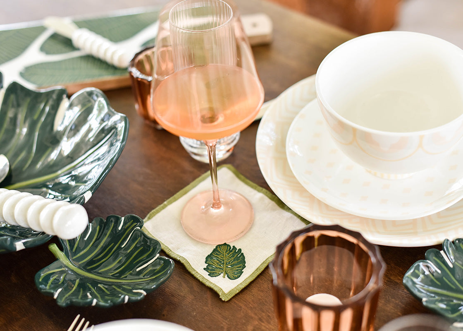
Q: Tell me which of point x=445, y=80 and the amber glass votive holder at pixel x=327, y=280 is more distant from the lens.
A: Point x=445, y=80 is more distant.
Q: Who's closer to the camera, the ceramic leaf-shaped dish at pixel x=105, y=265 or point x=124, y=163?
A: I'd say the ceramic leaf-shaped dish at pixel x=105, y=265.
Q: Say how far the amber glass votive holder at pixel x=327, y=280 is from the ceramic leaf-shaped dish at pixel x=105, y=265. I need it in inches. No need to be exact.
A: Looks like 8 inches.
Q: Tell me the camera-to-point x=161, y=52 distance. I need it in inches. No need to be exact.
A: 28 inches from the camera.
